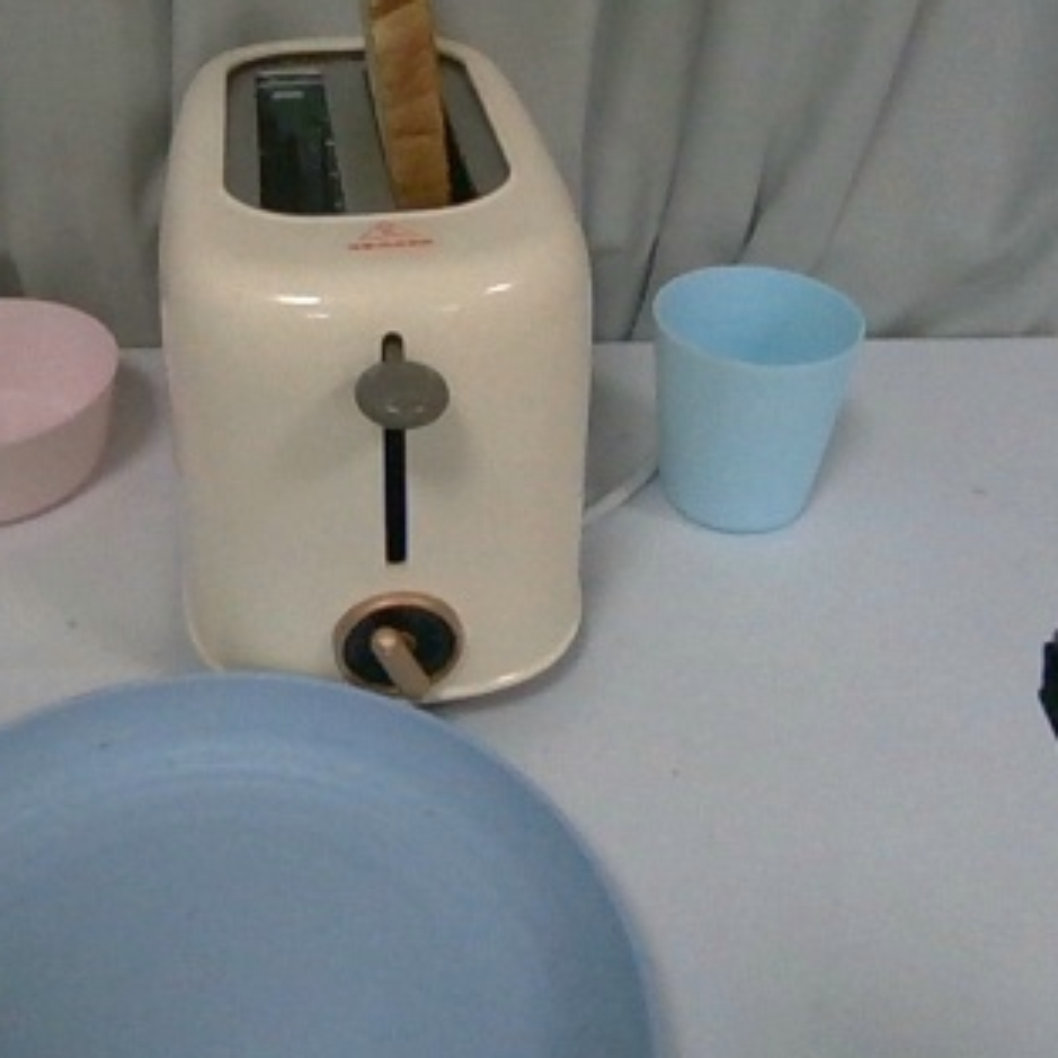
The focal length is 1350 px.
[INFO] object width the toaster @ 376,366: 12.3 cm.
[INFO] the light blue plate @ 241,900 depth: 37.3 cm.
[INFO] measured depth of the toaster @ 376,366: 35.9 cm.
[INFO] real length of the toaster @ 376,366: 18.7 cm.
